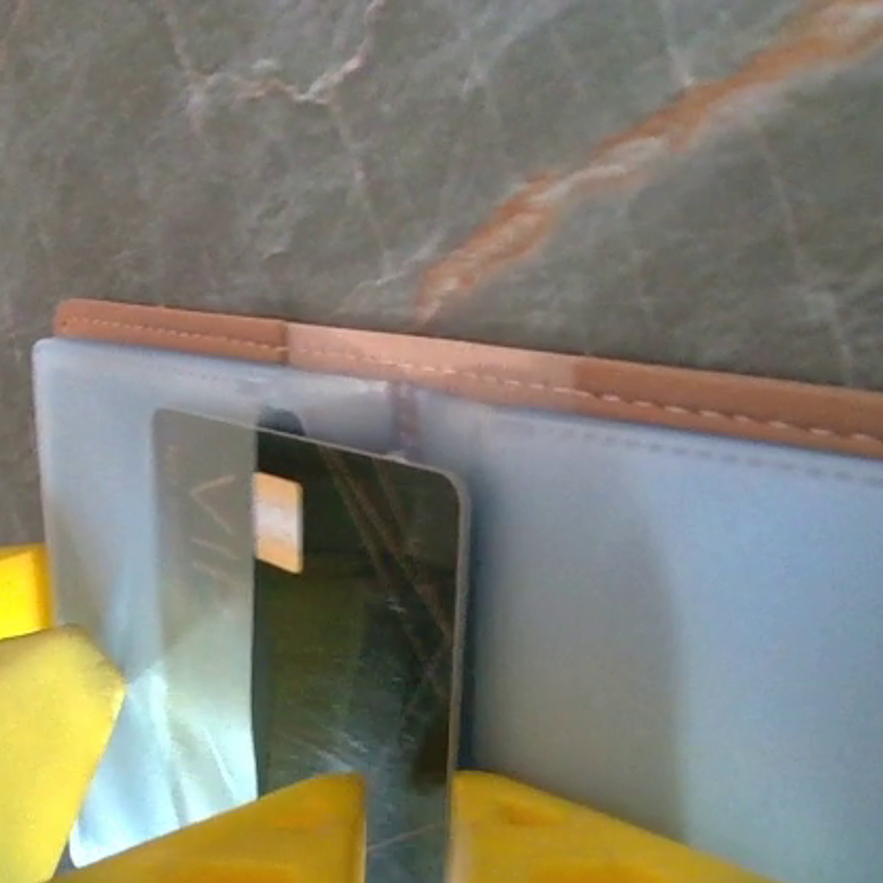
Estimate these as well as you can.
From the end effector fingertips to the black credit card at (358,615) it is 2.3 centimeters.
